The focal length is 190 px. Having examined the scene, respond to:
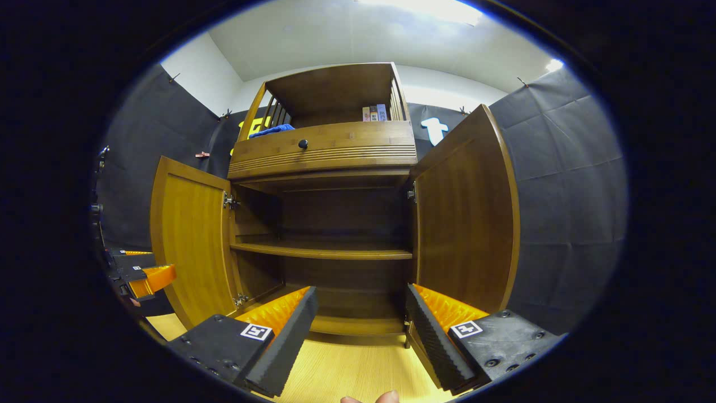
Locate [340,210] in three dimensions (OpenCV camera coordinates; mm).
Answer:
(-71, 40, 733)

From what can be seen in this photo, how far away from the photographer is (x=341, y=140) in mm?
458

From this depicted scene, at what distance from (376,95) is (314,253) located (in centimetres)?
83.9

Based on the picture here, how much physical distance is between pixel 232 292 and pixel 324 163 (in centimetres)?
53.8

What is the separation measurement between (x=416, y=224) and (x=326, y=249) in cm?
25.4

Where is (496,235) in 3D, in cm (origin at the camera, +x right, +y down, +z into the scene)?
(13.1, 3.6, 13.2)

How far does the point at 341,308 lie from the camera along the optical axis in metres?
0.54

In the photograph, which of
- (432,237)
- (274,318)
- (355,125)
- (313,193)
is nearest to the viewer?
(274,318)

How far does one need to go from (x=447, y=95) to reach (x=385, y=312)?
1.78 metres

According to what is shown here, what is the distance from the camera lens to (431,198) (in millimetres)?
302

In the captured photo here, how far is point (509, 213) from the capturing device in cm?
11.4

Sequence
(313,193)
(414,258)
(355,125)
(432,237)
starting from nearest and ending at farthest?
(432,237) → (414,258) → (355,125) → (313,193)

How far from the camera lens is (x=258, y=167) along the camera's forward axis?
47.5cm

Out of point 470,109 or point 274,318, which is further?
point 470,109

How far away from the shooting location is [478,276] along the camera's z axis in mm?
151

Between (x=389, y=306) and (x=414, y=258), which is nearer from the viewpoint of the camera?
(x=414, y=258)

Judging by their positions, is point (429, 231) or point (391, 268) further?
point (391, 268)

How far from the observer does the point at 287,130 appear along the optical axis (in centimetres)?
52.5

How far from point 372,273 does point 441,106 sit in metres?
1.40

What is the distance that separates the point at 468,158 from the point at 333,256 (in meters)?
0.36

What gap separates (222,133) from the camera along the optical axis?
39.48 inches

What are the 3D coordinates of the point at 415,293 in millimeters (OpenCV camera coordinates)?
(45, 82, 120)

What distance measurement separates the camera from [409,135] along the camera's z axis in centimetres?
43.9
